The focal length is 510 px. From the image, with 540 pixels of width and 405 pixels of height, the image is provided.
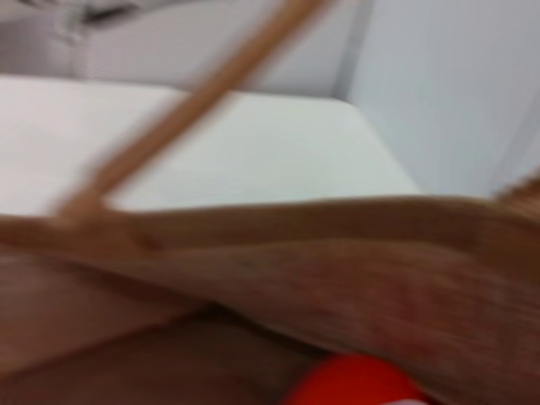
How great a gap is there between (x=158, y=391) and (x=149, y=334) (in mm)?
47

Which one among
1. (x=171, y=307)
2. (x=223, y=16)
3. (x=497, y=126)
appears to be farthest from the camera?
(x=223, y=16)

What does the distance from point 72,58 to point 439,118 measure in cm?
50.8

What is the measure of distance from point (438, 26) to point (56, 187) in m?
0.468

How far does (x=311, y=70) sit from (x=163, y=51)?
0.750 feet

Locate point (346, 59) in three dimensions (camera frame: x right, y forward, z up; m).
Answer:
(0.112, 0.812, 0.228)

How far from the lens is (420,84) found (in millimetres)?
654

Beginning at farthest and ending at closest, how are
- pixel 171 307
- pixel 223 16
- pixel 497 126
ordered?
pixel 223 16 → pixel 497 126 → pixel 171 307

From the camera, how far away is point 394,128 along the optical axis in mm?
712

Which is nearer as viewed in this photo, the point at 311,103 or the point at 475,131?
the point at 475,131

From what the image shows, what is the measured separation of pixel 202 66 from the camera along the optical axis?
2.513 ft

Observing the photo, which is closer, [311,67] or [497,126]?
[497,126]

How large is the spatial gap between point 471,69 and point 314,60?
0.291 meters

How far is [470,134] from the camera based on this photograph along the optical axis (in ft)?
1.838

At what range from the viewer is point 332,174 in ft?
2.017

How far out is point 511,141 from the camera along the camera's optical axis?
498 mm

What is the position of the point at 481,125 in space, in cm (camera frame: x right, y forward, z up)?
(21.7, 54.3, 8.3)

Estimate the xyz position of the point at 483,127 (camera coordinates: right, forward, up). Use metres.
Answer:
(0.217, 0.538, 0.079)

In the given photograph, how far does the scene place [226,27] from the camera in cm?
74.0

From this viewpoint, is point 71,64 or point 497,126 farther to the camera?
point 71,64

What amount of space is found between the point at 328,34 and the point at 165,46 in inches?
9.57

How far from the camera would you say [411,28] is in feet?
2.210

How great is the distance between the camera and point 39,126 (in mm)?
586
